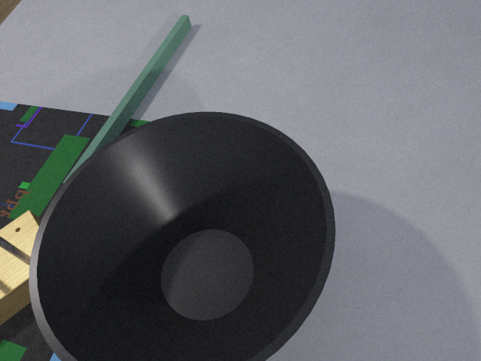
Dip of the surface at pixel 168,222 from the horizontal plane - 54°
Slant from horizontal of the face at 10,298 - 89°
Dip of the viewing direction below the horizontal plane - 54°
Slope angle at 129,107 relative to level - 89°
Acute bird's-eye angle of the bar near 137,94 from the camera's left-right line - 70°
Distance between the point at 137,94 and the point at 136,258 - 0.20 meters
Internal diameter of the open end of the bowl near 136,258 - 0.18 meters
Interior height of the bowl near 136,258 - 0.08 meters
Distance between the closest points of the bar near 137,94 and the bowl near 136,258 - 0.09 meters
